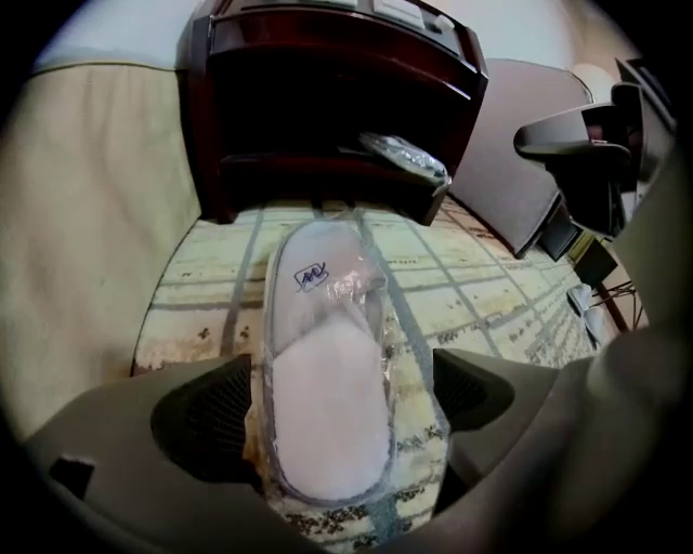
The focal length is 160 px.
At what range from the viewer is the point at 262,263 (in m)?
0.226

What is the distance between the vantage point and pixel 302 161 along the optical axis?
240 millimetres

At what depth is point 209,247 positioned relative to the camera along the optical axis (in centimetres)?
23.4

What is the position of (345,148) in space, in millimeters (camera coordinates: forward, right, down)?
(352, 9, -311)

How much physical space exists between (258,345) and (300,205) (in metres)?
0.310

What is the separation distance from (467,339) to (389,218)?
29.7 cm

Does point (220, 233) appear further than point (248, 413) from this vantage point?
Yes

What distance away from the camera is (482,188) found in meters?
0.473

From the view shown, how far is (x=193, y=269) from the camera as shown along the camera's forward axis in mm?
197

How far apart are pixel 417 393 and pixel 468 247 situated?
372 mm

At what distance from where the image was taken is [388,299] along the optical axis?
0.695 ft

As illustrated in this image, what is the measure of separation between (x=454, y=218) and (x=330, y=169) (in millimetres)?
448

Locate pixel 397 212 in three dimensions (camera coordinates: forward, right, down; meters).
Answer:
(0.400, 0.145, -0.158)

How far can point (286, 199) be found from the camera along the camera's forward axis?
36.7 cm

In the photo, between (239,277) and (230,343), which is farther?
(239,277)

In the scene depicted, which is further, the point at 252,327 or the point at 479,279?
the point at 479,279

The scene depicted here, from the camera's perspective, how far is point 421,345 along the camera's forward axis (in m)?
0.171
